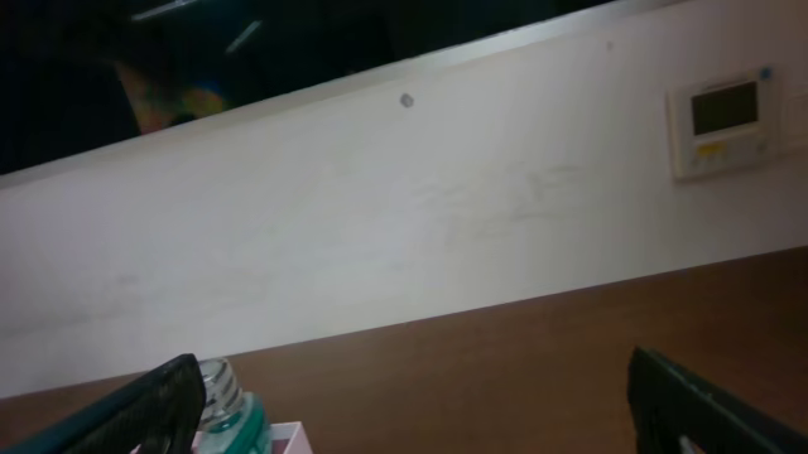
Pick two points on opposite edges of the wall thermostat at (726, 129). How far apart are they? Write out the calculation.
Physical size ~ 11.9 cm
Edges: (715, 80), (735, 168)
Apparent size = sqrt((735 - 715)**2 + (168 - 80)**2) = 90 px
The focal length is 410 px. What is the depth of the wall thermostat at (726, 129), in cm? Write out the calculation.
Depth = focal length * physical size / apparent size = 410 * 11.9 / 90 = 54.2 cm
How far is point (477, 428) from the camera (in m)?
0.403
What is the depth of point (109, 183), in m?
0.642
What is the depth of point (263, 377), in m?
0.602
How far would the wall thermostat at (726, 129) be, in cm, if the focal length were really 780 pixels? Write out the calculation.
Depth = focal length * physical size / apparent size = 780 * 11.9 / 90 = 103.1 cm
